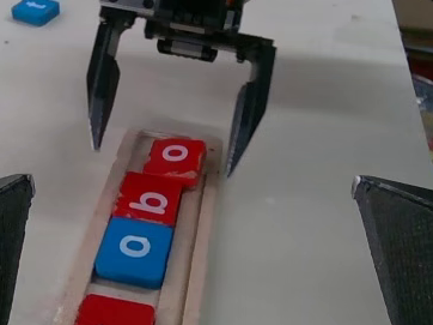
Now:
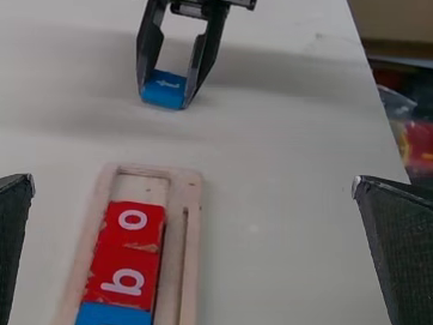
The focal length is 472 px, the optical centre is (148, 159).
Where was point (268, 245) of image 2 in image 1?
[282, 210]
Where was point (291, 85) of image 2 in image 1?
[320, 63]
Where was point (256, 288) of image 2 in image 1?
[267, 249]
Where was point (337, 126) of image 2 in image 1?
[363, 104]
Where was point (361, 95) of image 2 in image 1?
[392, 76]
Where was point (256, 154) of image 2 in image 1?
[279, 126]
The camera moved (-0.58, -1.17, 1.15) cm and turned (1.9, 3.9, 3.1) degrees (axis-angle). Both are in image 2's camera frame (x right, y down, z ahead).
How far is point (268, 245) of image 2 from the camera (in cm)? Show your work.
Match in image 1: (282, 210)
Lens distortion: small
Corrected for the turn = (282, 210) rotated by (-1.9, -3.9, -3.1) degrees = (251, 219)
Shift in y = 219 − 245 = -26 px
Pixels from centre = 219 − 159 = 60 px
Depth = (focal length × move down − pixels from centre × move ahead) / shift = (472 × (-1.17) − 60 × 1.15) / (-26) = (-552.24 − 69) / (-26) = -621.24 / (-26) = 23.9 cm
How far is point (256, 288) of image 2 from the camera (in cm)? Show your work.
Match in image 1: (267, 249)
Lens distortion: small
Corrected for the turn = (267, 249) rotated by (-1.9, -3.9, -3.1) degrees = (239, 258)
Shift in y = 258 − 288 = -30 px
Pixels from centre = 258 − 159 = 99 px
Depth = (focal length × move down − pixels from centre × move ahead) / shift = (472 × (-1.17) − 99 × 1.15) / (-30) = (-552.24 − 113.85) / (-30) = -666.09 / (-30) = 22.2 cm
